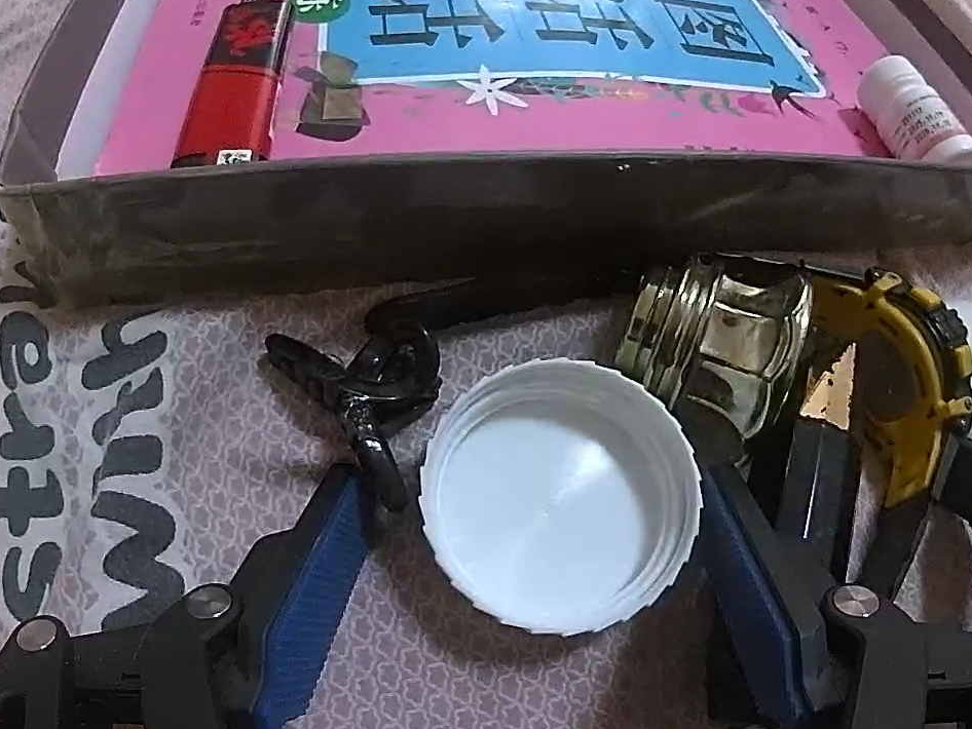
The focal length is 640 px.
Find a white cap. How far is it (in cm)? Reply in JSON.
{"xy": [560, 495], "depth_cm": 11.1}
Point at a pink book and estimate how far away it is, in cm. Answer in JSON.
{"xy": [550, 16], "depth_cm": 19.0}
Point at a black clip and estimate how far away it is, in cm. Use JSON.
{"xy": [371, 386], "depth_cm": 11.4}
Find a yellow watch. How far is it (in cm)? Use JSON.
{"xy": [908, 386], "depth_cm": 13.0}
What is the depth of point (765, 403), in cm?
11.3
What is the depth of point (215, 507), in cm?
10.1
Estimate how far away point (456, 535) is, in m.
0.10
